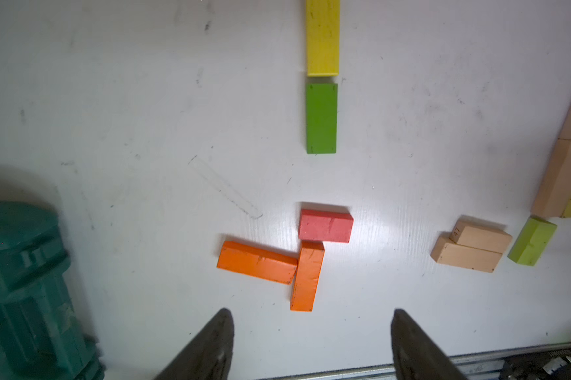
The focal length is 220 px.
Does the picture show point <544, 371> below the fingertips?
Yes.
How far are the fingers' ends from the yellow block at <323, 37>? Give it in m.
0.203 metres in a straight line.
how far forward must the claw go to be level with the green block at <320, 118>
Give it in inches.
Around 6.2 inches to go.
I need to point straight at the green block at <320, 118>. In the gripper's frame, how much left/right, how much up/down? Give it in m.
It's 0.008 metres right and 0.056 metres up.
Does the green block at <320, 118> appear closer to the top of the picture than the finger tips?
Yes.
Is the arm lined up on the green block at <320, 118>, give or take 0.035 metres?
No.
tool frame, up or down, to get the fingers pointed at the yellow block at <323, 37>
The gripper should go up.
